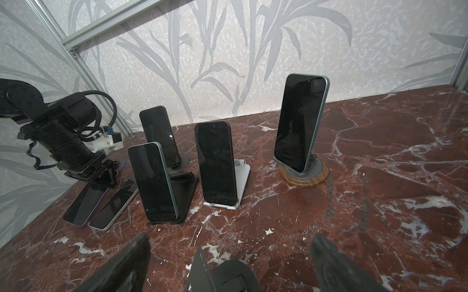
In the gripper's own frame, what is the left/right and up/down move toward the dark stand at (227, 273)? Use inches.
Right: 0.1 inches, down: 6.9 inches.

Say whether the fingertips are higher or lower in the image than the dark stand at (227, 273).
Higher.

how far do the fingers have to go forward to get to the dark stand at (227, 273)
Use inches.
3.0 inches.

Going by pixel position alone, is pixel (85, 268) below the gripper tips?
Yes.

